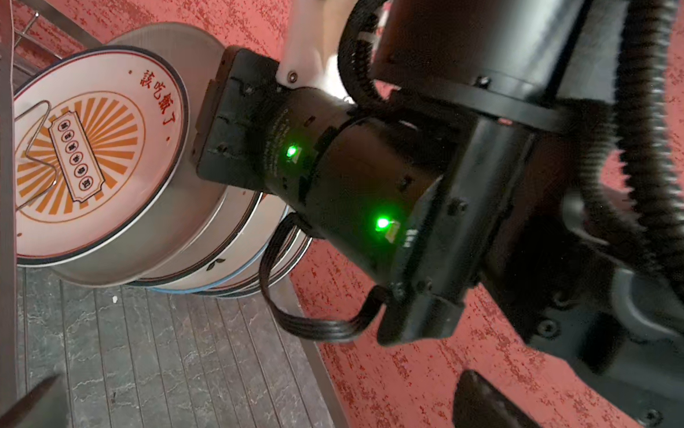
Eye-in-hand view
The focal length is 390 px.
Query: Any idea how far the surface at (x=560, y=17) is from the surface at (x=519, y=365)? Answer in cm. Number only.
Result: 67.8
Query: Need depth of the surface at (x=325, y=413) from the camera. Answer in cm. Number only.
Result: 62.8
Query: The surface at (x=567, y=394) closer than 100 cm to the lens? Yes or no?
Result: yes
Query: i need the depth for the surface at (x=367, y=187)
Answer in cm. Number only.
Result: 14.0
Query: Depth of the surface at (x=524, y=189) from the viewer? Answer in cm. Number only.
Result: 14.6
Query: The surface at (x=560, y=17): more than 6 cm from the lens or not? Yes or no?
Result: yes
